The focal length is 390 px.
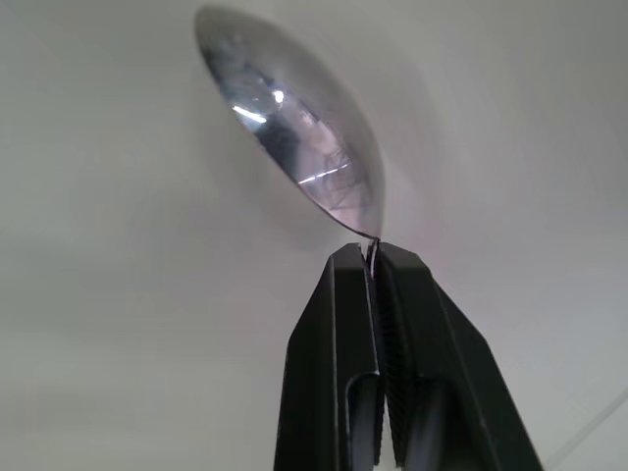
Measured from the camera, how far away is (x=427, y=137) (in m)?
0.11

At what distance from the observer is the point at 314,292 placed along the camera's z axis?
7.3cm

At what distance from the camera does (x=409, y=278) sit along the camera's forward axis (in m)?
0.07

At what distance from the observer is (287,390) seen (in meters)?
0.06

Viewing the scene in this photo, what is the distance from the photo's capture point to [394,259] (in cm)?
8.0

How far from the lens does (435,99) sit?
0.339 ft

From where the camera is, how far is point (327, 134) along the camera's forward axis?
0.09m

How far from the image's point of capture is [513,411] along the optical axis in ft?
0.19
